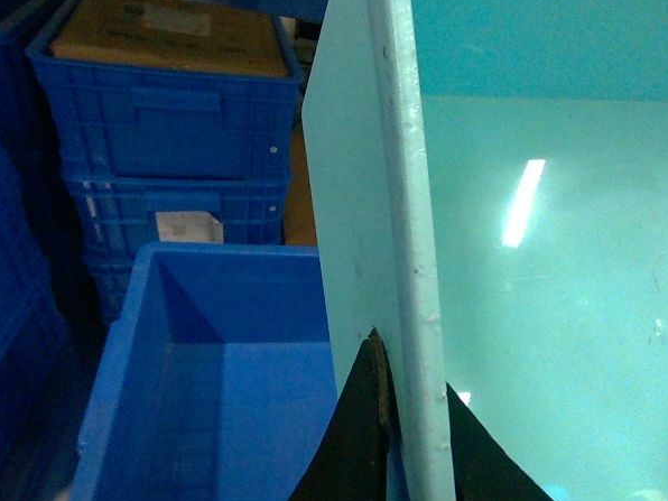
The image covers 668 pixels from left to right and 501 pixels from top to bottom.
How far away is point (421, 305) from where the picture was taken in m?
0.062

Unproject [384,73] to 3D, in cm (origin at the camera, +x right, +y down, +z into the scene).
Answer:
(0.7, -2.5, 6.4)

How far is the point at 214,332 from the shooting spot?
59.6 cm

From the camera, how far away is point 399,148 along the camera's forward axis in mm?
62

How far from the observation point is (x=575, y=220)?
0.606ft

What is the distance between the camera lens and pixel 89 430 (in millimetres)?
341

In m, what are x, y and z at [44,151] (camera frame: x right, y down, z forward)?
(-0.402, -0.137, 0.645)

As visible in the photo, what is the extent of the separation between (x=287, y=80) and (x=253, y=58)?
0.285 ft

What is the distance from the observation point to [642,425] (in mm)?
176

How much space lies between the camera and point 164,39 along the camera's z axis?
2.064 feet

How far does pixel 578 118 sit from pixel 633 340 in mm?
96

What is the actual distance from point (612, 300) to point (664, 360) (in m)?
0.035

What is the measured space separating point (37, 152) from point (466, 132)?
2.142ft

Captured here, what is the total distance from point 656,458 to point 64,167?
66.8cm

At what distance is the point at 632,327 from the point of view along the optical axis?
0.183 metres

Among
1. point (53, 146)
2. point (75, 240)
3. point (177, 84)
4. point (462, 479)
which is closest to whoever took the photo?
point (462, 479)

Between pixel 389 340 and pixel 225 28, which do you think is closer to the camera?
pixel 389 340

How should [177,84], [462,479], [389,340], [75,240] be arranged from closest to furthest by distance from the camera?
[462,479] < [389,340] < [177,84] < [75,240]

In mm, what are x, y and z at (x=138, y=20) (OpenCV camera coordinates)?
(-277, -326, 656)

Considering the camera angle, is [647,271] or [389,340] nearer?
[389,340]

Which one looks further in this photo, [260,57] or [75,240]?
[75,240]

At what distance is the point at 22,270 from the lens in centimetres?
63.7

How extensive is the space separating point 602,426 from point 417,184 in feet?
0.539
